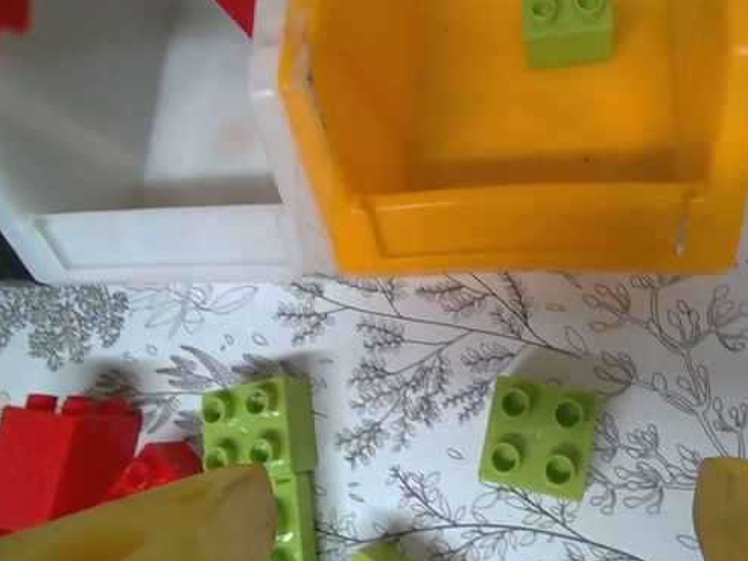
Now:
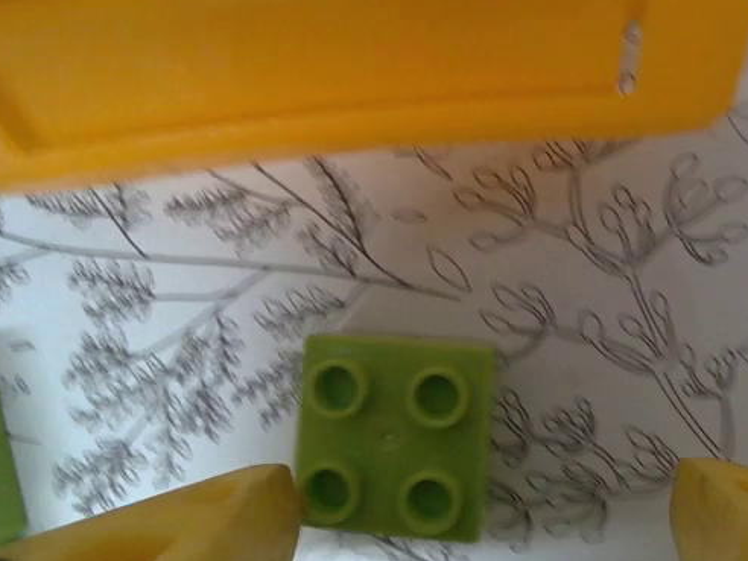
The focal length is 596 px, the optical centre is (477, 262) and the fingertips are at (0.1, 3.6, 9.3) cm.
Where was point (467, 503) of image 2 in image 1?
[579, 477]
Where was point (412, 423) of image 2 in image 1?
[553, 428]
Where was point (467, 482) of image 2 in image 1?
[579, 465]
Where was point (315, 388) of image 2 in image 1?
[502, 403]
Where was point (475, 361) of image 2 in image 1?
[589, 398]
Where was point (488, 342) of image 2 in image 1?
[597, 387]
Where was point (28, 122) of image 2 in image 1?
[385, 244]
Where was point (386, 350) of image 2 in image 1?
[542, 387]
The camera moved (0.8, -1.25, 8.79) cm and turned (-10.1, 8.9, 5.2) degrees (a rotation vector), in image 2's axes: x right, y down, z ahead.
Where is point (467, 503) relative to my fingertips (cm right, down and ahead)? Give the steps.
In image 1: (579, 477)
Lens distortion: small
Without the rotation = (579, 477) rotated by (10.1, -8.9, -5.2) degrees = (496, 357)
Disparity in y = 357 - 503 = -146 px
Pixels from centre = 357 - 262 = 95 px
Depth = (focal length * move down - pixels from centre * move ahead) / disparity = (596 * (-1.25) - 95 * 8.79) / (-146) = (-745 - 835.05) / (-146) = -1580.05 / (-146) = 10.8 cm
Right of the camera = (x - centre x) * depth / focal length = (467 - 477) * 10.8 / 596 = -0.2 cm
Down from the camera = (y - centre y) * depth / focal length = (503 - 262) * 10.8 / 596 = 4.4 cm
From the fingertips = (right, down, depth) - fingertips = (-0.2, 4.4, 10.8) - (0.1, 3.6, 9.3) = (-0.3, 0.8, 1.5) cm
If I closed now, would that point be between the fingertips? maybe
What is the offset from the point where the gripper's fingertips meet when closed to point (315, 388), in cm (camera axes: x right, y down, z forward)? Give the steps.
In image 1: (502, 403)
Lens distortion: small
Without the rotation = (502, 403) rotated by (10.1, -8.9, -5.2) degrees = (417, 297)
Disparity in x = 417 - 315 = 102 px
Pixels from centre = 417 - 477 = -60 px
Depth = (focal length * move right - pixels from centre * move ahead) / disparity = (596 * 0.8 - (-60) * 8.79) / 102 = (476.8 - (-527.4)) / 102 = 1004.2 / 102 = 9.8 cm
Right of the camera = (x - centre x) * depth / focal length = (315 - 477) * 9.8 / 596 = -2.7 cm
Down from the camera = (y - centre y) * depth / focal length = (388 - 262) * 9.8 / 596 = 2.1 cm
From the fingertips = (right, down, depth) - fingertips = (-2.7, 2.1, 9.8) - (0.1, 3.6, 9.3) = (-2.8, -1.5, 0.5) cm
If I closed now, would that point be between the fingertips? maybe
